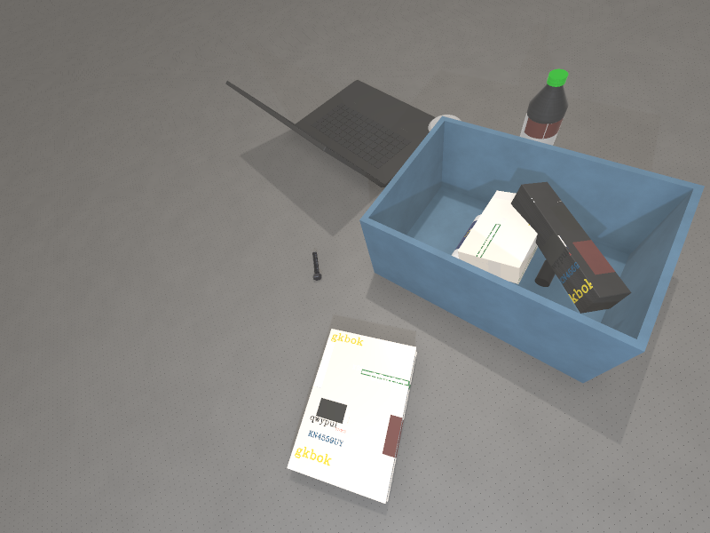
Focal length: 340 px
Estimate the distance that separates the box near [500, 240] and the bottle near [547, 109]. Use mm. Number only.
289

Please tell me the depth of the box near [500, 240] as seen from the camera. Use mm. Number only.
515

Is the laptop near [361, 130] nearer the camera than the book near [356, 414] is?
no

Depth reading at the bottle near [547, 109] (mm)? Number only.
611

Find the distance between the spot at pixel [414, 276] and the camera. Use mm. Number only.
570

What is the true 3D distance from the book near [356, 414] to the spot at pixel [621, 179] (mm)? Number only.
523

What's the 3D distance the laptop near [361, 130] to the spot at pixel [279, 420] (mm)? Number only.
692

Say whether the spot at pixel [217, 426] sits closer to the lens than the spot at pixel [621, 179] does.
no

